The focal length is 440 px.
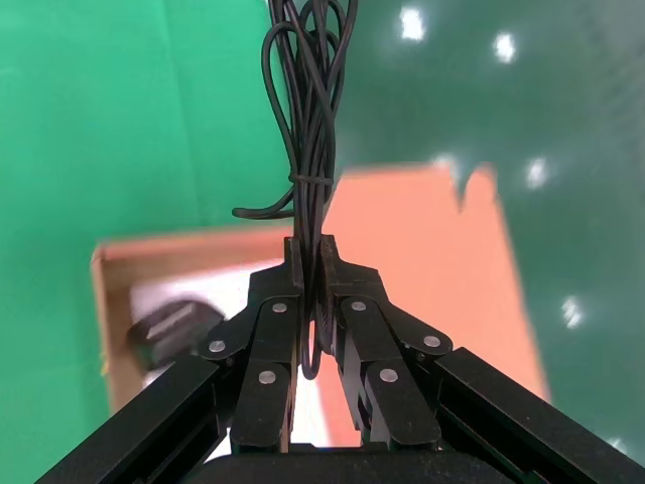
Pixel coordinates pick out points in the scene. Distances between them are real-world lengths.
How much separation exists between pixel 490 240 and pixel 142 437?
50.7cm

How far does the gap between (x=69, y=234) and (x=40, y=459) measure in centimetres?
15.6

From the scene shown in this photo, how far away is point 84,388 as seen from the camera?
0.968ft

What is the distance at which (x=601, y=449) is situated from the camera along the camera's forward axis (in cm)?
7.8

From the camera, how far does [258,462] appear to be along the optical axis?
2.66 inches

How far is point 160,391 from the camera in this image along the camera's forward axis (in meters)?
0.09

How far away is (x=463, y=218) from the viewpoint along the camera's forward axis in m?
0.51

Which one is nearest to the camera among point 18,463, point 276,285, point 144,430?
point 144,430

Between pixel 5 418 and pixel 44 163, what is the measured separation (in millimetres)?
180

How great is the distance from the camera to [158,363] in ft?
0.98

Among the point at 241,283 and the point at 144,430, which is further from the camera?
the point at 241,283

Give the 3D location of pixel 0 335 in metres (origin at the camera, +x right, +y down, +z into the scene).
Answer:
(-0.215, 0.062, 0.273)

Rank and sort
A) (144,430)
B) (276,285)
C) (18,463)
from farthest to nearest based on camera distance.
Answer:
(18,463)
(276,285)
(144,430)

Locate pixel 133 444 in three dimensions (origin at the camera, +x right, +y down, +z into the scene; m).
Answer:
(-0.033, 0.035, 0.073)

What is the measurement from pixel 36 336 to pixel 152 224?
119mm

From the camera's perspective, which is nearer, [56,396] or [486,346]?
[56,396]

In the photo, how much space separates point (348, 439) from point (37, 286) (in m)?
0.27

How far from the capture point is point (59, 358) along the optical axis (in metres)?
0.29

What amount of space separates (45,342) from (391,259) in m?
0.30

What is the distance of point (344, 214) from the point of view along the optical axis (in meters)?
0.40

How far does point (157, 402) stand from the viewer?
0.08 metres

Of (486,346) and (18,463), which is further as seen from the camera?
(486,346)

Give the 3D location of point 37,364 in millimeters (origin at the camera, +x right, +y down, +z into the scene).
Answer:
(-197, 85, 284)
